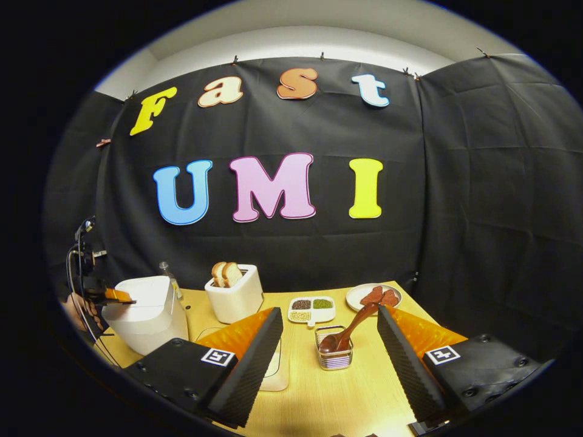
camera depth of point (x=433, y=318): 27.6 in
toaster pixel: (x=236, y=296)
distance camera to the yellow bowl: yellow bowl not visible
